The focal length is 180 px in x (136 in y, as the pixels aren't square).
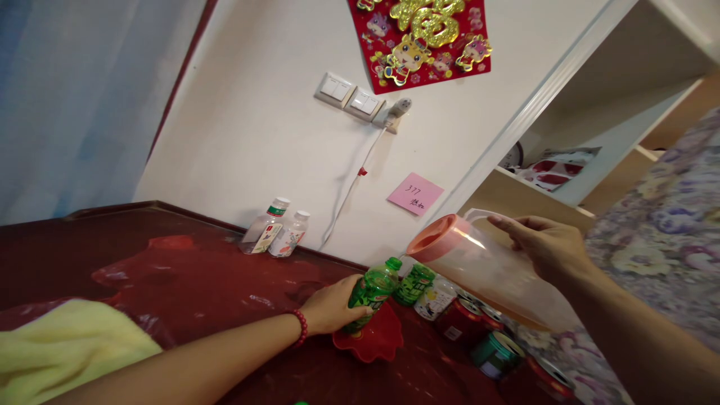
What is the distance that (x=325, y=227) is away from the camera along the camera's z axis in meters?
0.574

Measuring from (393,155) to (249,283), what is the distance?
555mm

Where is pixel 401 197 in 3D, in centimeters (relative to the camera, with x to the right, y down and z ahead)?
(15.2, -2.0, 56.5)

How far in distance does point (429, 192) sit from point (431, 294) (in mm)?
381

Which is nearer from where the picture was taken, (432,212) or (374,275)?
(374,275)

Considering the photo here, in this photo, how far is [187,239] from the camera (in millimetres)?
431

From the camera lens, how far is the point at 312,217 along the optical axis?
569 millimetres

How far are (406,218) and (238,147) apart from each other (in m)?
0.574

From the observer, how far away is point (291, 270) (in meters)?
0.456

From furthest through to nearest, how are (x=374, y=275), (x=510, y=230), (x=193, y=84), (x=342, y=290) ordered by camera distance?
1. (x=193, y=84)
2. (x=374, y=275)
3. (x=342, y=290)
4. (x=510, y=230)

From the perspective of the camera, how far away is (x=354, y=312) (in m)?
0.297

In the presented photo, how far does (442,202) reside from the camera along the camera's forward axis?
587 mm

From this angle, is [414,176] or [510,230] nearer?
[510,230]

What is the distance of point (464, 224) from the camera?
27.0 cm

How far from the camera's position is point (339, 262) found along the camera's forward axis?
22.75 inches

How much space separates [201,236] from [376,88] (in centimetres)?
70.0

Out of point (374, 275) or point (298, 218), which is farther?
point (298, 218)

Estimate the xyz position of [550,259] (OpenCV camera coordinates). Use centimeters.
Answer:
(23.1, 8.9, 20.9)

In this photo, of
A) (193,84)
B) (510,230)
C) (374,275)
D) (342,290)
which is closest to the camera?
(510,230)

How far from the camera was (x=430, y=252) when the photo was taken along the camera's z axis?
258mm

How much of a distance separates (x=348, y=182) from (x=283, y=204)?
20.5cm

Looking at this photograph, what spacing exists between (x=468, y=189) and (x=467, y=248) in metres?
0.427

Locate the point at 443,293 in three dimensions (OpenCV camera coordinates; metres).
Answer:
(0.228, 0.309, 0.454)
